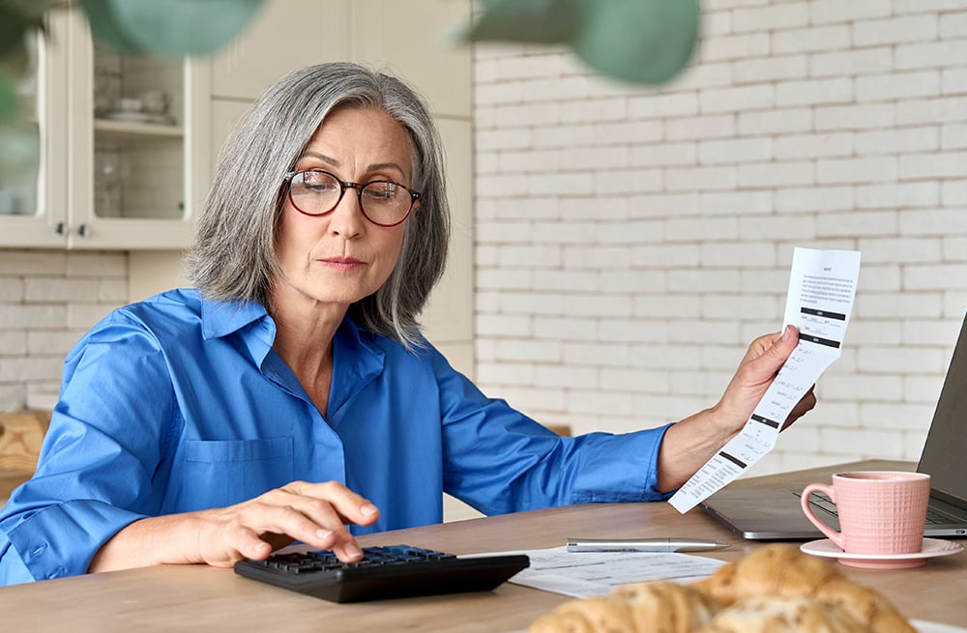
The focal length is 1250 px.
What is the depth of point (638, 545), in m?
1.449
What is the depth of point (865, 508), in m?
1.303
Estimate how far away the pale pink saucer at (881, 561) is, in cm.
131.9
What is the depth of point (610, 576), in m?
1.302
